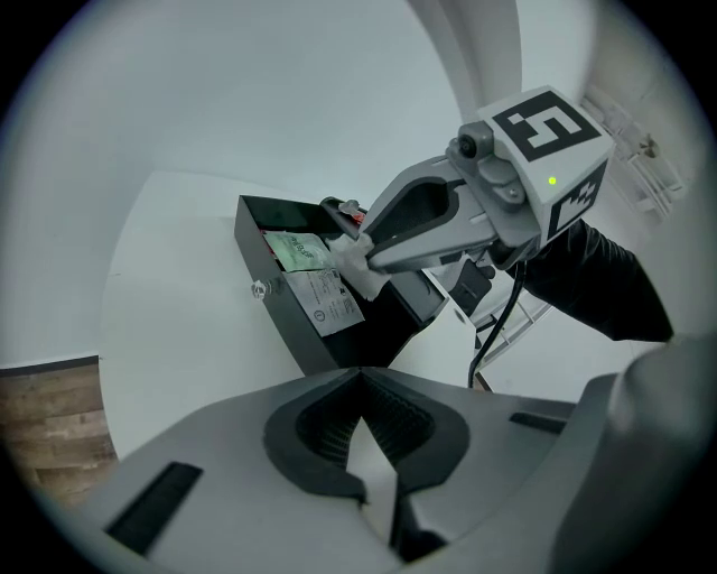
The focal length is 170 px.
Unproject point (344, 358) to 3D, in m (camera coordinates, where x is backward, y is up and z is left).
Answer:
(-0.180, -0.079, 0.015)

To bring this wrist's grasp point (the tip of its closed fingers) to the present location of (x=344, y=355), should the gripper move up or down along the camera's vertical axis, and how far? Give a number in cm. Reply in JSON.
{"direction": "down", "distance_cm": 2.4}

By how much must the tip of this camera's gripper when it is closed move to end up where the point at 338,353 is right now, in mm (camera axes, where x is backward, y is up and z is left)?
(-70, -20, 29)

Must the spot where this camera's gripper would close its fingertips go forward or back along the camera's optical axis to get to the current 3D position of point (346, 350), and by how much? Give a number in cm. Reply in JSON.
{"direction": "forward", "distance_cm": 7.8}

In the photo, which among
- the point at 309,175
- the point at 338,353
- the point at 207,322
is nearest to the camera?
the point at 207,322

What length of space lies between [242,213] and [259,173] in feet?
0.803

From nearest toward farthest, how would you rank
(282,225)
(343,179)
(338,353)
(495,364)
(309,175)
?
1. (338,353)
2. (282,225)
3. (309,175)
4. (343,179)
5. (495,364)

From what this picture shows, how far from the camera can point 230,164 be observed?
0.825 feet

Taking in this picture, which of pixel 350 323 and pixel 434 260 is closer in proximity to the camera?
pixel 434 260

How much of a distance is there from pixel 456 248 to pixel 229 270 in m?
0.219

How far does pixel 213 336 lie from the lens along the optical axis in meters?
0.114

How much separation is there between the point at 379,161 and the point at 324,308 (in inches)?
20.64

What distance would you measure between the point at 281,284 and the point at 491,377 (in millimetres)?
3002

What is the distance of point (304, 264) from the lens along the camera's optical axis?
21.5 centimetres

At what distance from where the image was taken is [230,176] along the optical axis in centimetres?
27.0

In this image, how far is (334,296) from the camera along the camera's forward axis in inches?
8.26

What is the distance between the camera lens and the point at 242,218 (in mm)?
165

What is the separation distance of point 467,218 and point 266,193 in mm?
388

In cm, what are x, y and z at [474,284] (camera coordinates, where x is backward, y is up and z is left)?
(-183.6, 3.8, -142.6)

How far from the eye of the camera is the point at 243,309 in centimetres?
14.7

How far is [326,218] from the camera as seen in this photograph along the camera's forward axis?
25.8 cm

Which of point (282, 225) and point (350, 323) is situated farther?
point (282, 225)

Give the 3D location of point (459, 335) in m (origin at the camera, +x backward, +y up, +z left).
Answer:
(-0.444, -0.143, -0.299)

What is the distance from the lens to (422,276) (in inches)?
11.66

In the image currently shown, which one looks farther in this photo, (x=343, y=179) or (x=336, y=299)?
(x=343, y=179)

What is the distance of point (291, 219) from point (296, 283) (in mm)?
126

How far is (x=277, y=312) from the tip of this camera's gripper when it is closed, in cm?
9.7
